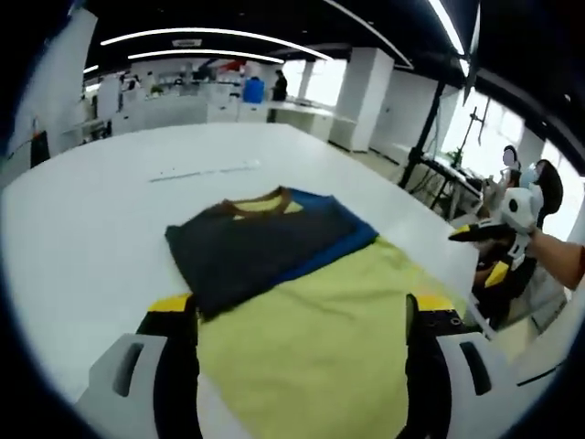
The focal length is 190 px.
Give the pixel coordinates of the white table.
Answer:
(101, 219)

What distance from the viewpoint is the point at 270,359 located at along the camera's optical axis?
15.2 centimetres

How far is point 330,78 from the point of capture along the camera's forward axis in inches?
174.13

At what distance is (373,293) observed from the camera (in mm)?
247

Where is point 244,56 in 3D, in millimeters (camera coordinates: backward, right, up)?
(-4458, -1776, 5116)

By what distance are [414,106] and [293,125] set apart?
116.25 inches

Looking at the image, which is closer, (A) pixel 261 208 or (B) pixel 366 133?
(A) pixel 261 208

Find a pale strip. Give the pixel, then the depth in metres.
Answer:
[206, 170], 0.430 metres

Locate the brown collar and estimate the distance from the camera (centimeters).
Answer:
[260,200], 36.8 centimeters

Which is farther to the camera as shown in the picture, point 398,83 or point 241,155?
point 398,83

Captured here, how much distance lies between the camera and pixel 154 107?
0.657m

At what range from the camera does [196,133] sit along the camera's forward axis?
2.181 ft

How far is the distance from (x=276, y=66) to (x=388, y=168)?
4929 mm

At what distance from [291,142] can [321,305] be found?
70.2 centimetres

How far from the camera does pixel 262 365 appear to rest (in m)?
0.145

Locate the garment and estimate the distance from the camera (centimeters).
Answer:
(302, 303), 21.6 centimeters

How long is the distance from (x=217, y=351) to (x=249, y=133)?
0.801 meters

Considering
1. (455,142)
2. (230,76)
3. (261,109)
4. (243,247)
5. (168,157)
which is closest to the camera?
(243,247)

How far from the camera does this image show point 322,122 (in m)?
2.844

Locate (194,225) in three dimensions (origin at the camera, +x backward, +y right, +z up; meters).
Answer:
(-0.273, -0.166, -0.015)

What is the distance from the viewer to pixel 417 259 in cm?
32.9
